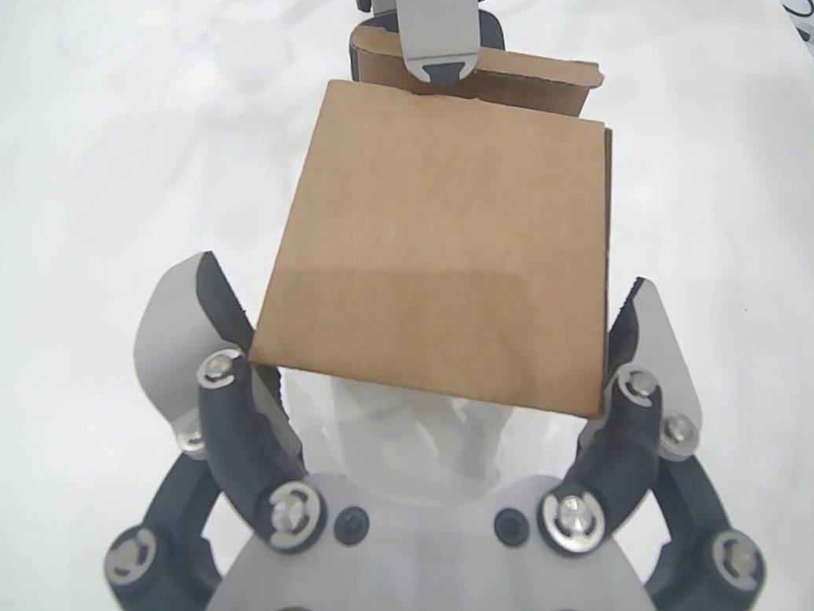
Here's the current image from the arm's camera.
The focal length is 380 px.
grip width for the carton (meters)	0.082
